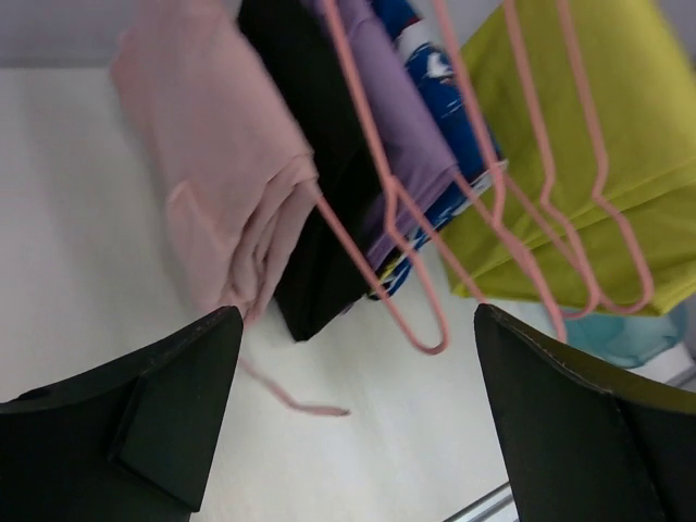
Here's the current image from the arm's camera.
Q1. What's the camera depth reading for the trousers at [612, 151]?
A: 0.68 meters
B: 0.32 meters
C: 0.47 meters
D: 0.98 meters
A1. B

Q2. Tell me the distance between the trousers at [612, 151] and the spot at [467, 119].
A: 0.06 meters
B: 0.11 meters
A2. B

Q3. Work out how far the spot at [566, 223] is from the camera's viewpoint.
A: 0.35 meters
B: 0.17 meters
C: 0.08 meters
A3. A

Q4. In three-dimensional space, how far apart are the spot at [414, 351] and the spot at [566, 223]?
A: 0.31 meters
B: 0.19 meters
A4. A

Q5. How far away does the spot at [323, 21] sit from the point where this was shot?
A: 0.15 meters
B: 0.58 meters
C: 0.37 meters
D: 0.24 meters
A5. C

